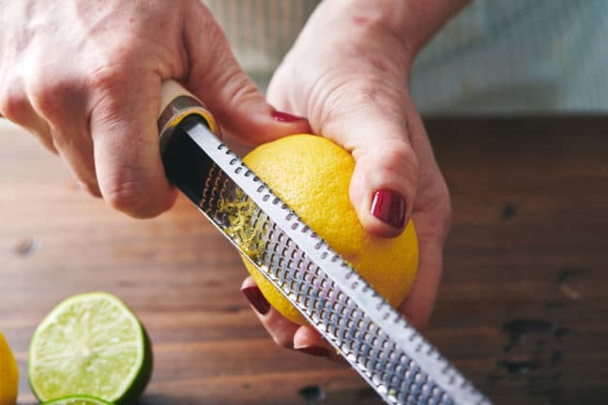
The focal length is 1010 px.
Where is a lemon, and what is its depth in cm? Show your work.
Pixel: (331, 215)
Opposite edges: (271, 142), (401, 301)
Apparent size = sqrt((401 - 271)**2 + (301 - 142)**2) = 205 px
Real size ~ 7.7 cm
Depth = focal length * real size / apparent size = 1010 * 7.7 / 205 = 37.9 cm
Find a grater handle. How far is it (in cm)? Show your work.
Pixel: (179, 110)
Opposite edges: (160, 102), (219, 128)
Apparent size = sqrt((219 - 160)**2 + (128 - 102)**2) = 64 px
Real size ~ 2.5 cm
Depth = focal length * real size / apparent size = 1010 * 2.5 / 64 = 39.5 cm
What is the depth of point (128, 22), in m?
0.399
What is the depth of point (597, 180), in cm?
54.4
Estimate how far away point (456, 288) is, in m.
0.487
